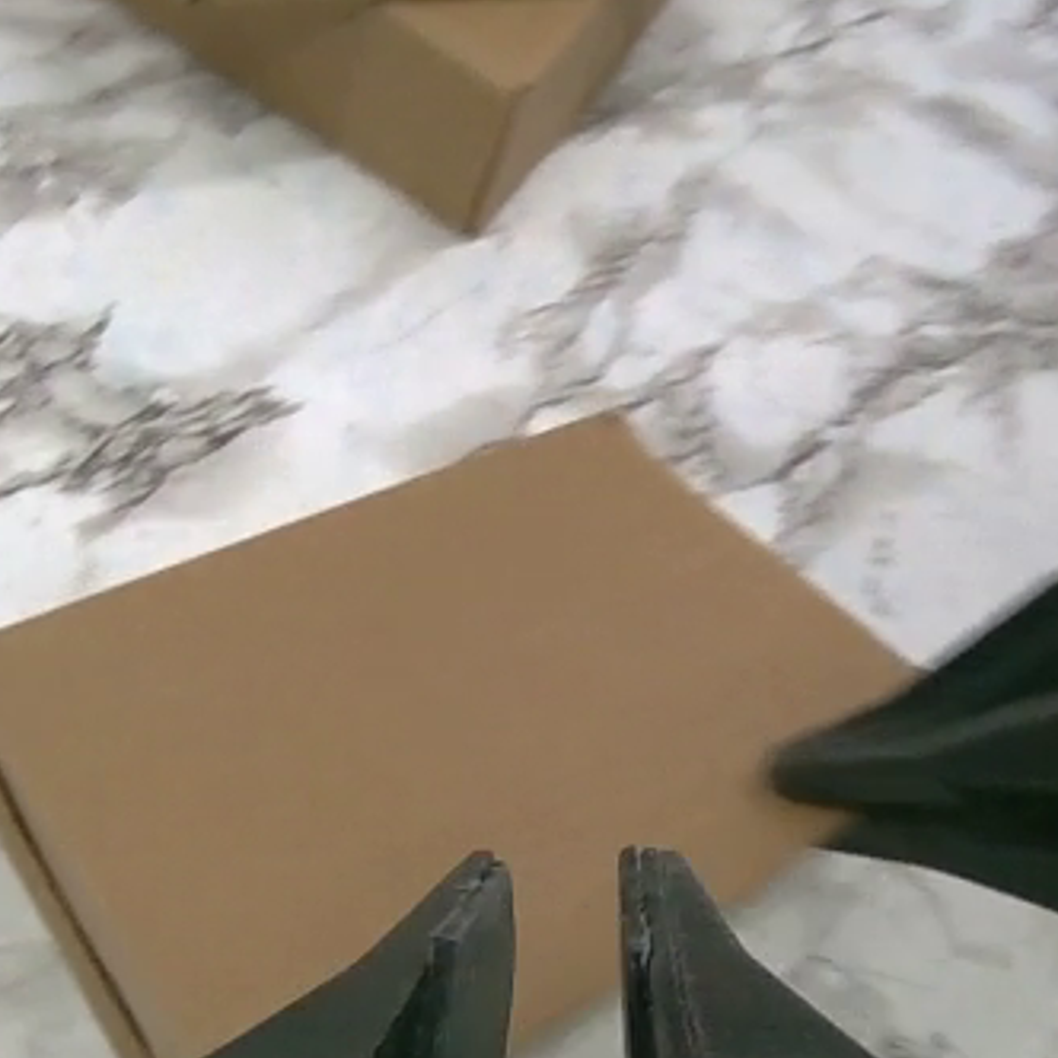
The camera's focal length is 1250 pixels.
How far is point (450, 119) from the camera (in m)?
0.374
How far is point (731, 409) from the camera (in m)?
0.433
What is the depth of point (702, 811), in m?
0.270
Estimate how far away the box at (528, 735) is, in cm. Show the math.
Real size: about 19.9 cm
Edges: (46, 914), (848, 618)
Apparent size = sqrt((848 - 46)^2 + (914 - 618)^2) = 855 px
Distance = focal length * real size / apparent size = 1250 * 19.9 / 855 = 29.1 cm
